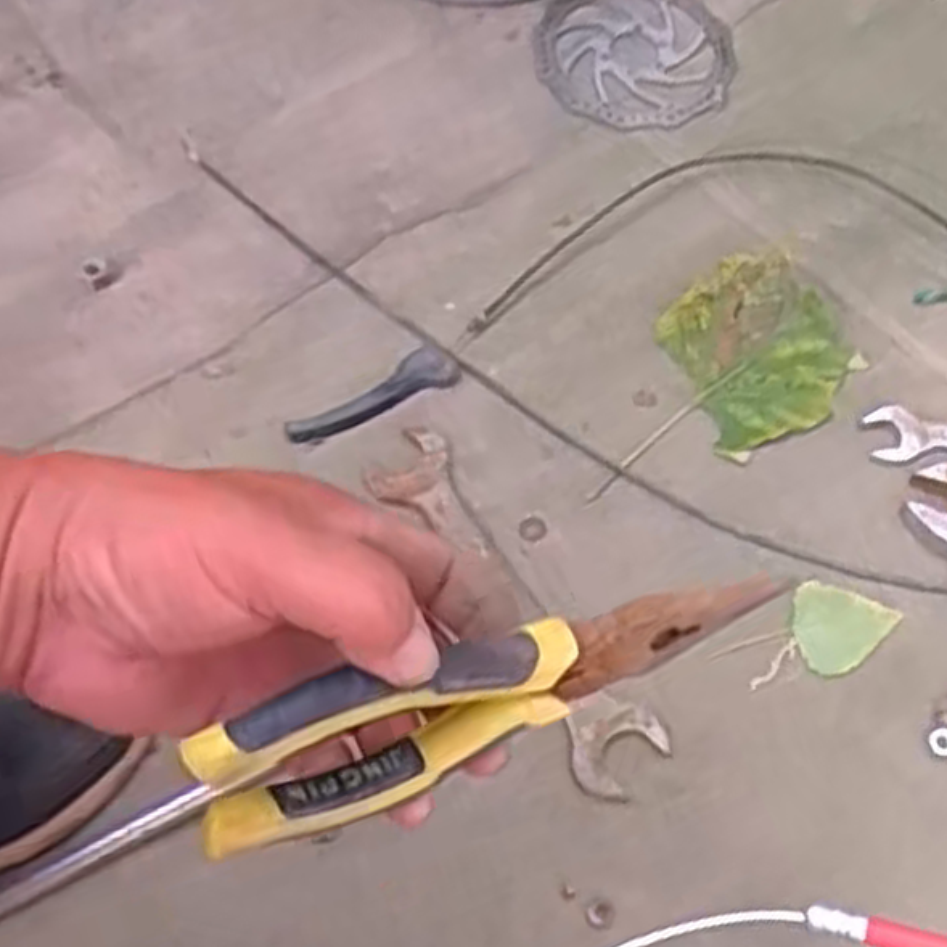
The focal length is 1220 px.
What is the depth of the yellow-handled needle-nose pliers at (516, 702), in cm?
35.4
